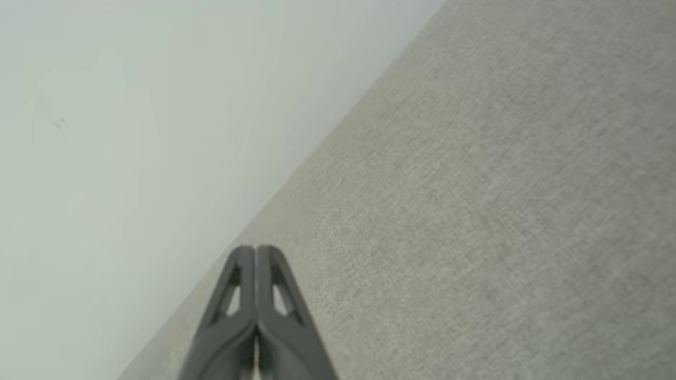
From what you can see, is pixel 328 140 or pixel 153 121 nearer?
pixel 328 140

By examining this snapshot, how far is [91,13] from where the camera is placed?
0.518 meters

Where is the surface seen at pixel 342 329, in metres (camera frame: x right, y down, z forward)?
(0.002, 0.079, 0.253)

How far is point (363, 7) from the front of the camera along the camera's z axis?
0.579 meters

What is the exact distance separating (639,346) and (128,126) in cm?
60.0

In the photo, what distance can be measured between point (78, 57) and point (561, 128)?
551 mm

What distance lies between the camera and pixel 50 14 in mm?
509

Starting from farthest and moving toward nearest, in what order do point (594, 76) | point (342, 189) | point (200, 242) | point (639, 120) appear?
point (200, 242) > point (342, 189) > point (594, 76) > point (639, 120)

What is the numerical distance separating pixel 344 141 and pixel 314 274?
0.137 m

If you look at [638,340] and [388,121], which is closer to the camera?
[638,340]

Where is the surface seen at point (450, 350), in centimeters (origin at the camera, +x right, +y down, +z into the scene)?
(4.8, 7.0, 19.9)

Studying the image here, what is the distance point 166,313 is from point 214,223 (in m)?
0.225

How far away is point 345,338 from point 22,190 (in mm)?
607

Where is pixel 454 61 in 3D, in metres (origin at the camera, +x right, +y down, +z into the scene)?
(0.076, -0.085, 0.328)

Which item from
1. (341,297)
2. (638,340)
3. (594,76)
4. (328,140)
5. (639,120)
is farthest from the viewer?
(328,140)

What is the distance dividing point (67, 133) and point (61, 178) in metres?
0.076

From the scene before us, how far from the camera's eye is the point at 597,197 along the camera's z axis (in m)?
0.194

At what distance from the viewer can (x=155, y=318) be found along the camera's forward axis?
769 mm

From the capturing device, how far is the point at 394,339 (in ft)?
0.730

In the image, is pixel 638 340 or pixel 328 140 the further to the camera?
pixel 328 140

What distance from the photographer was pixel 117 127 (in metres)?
0.590

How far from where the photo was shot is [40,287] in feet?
2.279

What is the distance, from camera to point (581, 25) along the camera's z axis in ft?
0.840
